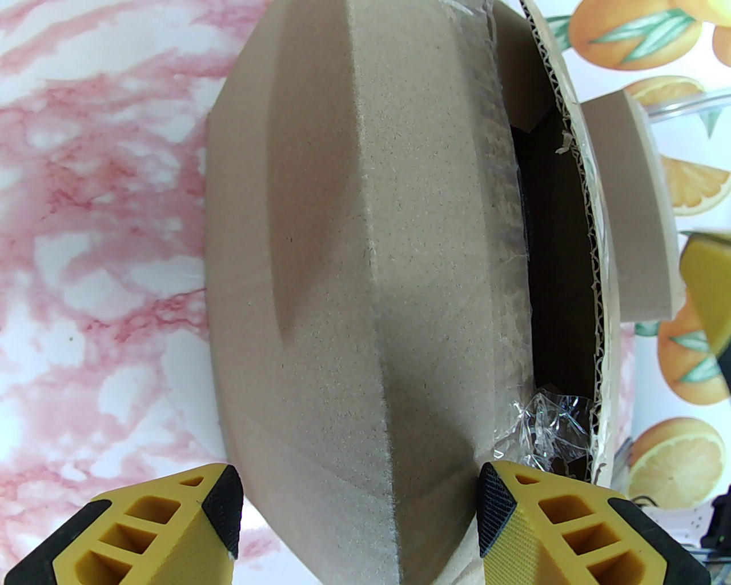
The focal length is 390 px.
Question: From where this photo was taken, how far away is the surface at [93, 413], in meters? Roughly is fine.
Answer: Roughly 0.16 meters.

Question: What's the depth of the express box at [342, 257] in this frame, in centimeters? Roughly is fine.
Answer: 8 centimeters.

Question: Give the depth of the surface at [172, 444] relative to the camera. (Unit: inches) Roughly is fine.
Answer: Roughly 7 inches from the viewpoint.

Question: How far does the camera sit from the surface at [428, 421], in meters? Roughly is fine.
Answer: The surface at [428, 421] sits about 0.08 meters away.

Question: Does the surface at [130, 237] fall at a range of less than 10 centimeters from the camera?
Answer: no

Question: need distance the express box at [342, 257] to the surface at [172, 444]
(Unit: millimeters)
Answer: Around 172 millimeters, point to point.

